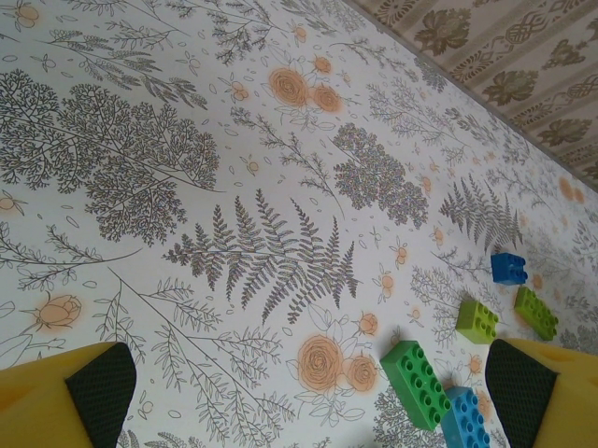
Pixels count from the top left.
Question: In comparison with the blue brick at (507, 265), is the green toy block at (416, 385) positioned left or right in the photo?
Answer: Left

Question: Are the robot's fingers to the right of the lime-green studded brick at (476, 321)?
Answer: No

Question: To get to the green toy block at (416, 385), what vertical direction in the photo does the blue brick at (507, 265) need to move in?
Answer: Down

